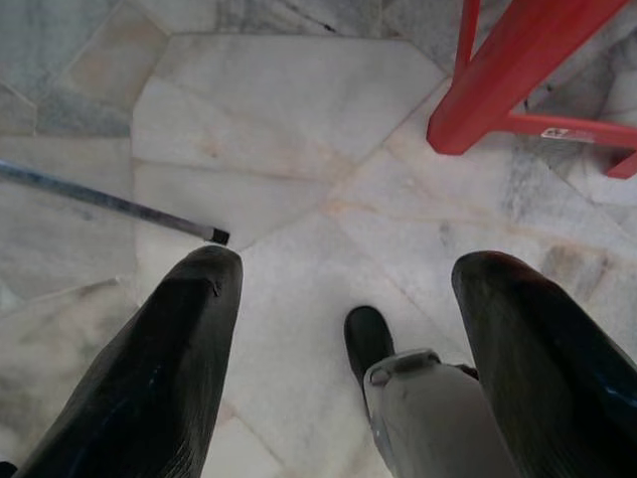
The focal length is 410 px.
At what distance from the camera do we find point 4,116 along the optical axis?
0.728 metres

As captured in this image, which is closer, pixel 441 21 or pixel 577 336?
pixel 577 336

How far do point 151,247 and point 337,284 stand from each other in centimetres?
31.8

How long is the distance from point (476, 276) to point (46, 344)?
780 mm

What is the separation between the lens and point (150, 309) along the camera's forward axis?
68mm

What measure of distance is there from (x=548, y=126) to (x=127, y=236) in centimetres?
67.1

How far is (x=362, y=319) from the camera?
648 millimetres

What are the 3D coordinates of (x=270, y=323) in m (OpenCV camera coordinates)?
(-0.079, 0.138, 0.666)

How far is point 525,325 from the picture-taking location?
7.0cm

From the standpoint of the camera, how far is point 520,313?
0.235ft

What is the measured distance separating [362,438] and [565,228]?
47.4 cm

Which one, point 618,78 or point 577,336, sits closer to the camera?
point 577,336

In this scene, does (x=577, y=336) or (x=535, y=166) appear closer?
(x=577, y=336)

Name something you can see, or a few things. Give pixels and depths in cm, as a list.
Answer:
- metal rod [108, 200]: 51.5 cm

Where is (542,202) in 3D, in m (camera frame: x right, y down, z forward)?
(0.373, -0.060, 0.674)

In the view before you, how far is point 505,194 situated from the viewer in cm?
67.6

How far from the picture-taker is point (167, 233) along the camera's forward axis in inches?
27.03

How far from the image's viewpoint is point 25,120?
72.5 cm
